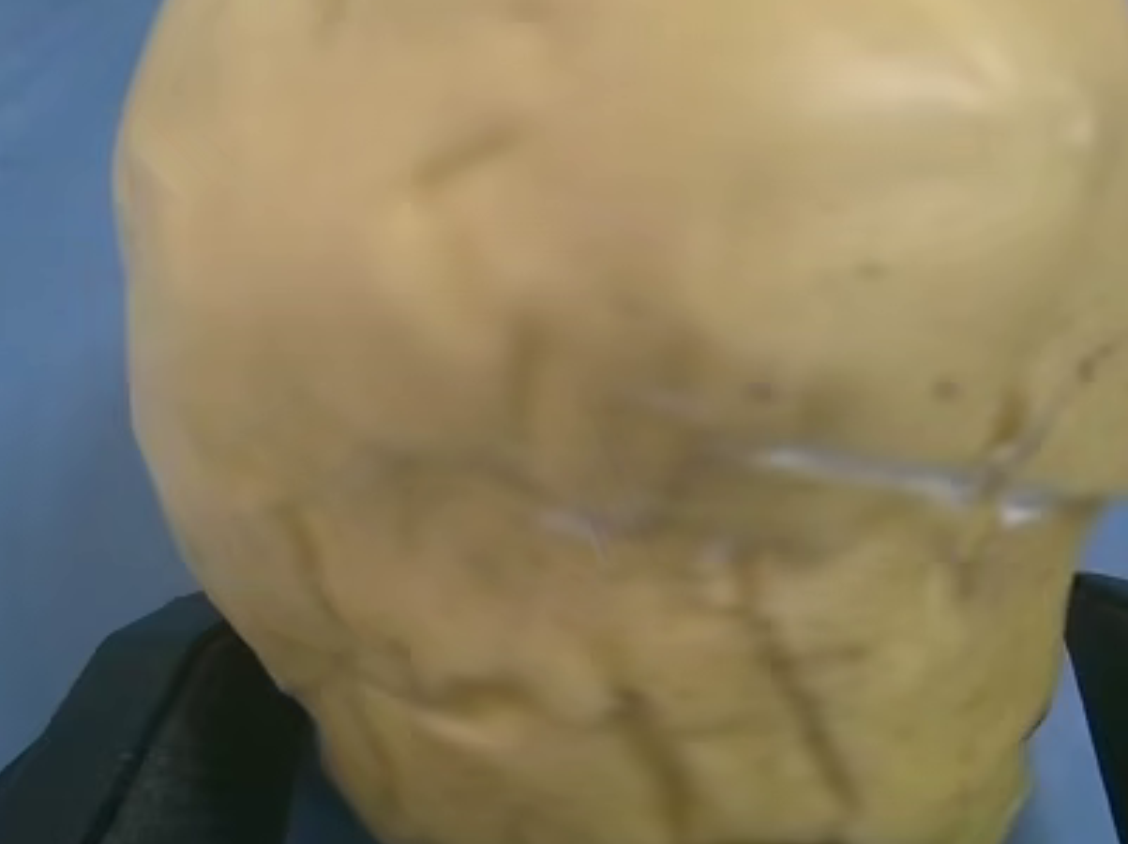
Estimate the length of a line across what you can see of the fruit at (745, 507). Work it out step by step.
Real span ~ 5.8 cm
Opposite edges: (164, 507), (1104, 507)
Apparent span = 1104 - 164 = 940 px
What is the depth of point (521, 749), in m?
0.063
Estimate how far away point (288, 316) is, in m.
0.061
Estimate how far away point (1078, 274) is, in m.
0.061
